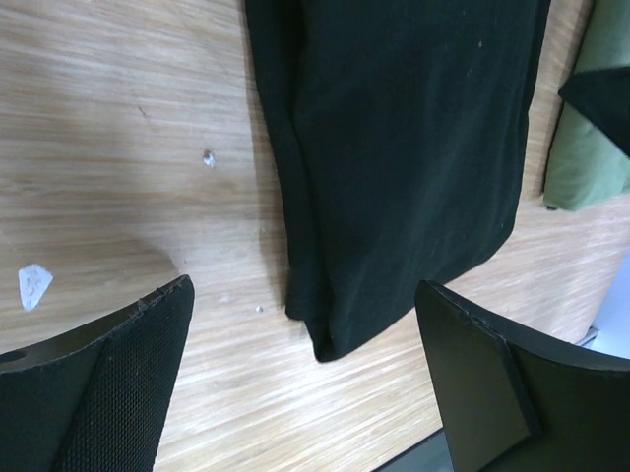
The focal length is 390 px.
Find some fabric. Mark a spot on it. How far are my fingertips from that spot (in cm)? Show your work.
Where the fingertips would meet: pixel (307, 285), depth: about 14.9 cm
Fabric: pixel (589, 162), depth: about 29.9 cm
Forward = object depth - fingertip depth = 29.9 - 14.9 = 15.0 cm
Right of the fingertips: about 21.7 cm
Down from the fingertips: about -7.7 cm
Straight-line distance = sqrt(forward^2 + right^2 + down^2) = sqrt(15.0^2 + 21.7^2 + (-7.7)^2) = 27.5 cm
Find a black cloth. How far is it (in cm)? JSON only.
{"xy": [397, 100], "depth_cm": 17.3}
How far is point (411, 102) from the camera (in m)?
0.18
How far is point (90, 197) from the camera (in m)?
0.12
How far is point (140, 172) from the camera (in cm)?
13.1
